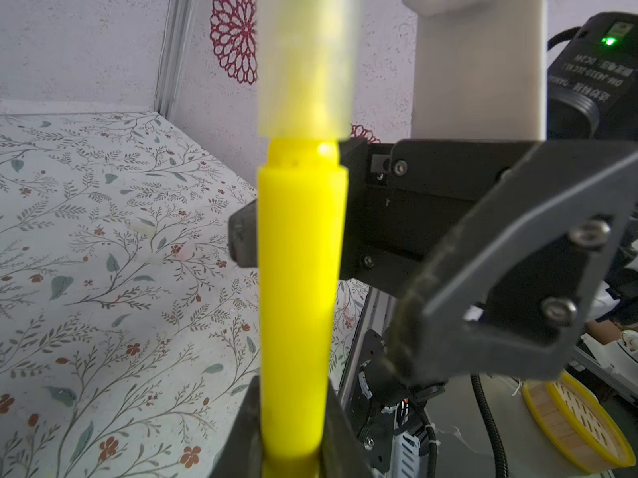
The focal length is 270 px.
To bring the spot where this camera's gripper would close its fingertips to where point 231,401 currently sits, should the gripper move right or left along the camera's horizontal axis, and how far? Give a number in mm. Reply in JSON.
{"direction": "left", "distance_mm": 94}

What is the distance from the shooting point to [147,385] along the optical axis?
274mm

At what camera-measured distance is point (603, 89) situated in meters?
0.135

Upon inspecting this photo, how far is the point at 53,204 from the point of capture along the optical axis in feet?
1.152

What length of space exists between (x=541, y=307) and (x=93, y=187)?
0.554 m

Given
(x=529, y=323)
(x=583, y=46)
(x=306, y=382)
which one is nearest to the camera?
(x=306, y=382)

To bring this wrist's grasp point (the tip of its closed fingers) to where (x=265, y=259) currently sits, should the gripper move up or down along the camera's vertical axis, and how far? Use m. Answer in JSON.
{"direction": "up", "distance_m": 0.046}

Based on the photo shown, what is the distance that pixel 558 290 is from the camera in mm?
84

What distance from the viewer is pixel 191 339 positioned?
33.2cm

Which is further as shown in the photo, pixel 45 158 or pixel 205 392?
pixel 45 158

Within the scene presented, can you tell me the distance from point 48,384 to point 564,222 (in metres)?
0.377

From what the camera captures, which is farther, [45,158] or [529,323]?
[45,158]

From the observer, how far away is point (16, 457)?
192 mm

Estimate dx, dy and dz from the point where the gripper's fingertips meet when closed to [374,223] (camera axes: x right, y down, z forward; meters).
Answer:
(0.037, -0.058, 0.046)

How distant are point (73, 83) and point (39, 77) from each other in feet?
0.195

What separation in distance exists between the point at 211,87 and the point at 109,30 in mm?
227

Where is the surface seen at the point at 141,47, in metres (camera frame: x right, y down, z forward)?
(-0.425, -0.430, 0.597)

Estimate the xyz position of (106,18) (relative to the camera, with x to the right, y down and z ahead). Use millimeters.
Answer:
(-437, -426, 504)

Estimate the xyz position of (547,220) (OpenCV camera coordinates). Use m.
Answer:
(0.052, -0.004, 0.067)

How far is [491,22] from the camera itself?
0.316ft

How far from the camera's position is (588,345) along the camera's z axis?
3.165 feet

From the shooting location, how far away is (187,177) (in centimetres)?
56.0

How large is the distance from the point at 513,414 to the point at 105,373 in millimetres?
700

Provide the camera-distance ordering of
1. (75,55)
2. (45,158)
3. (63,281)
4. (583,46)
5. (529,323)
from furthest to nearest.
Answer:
1. (75,55)
2. (45,158)
3. (63,281)
4. (583,46)
5. (529,323)

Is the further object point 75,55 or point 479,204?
point 75,55

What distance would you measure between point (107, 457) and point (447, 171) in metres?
0.336

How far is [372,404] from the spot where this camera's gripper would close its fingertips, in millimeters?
360
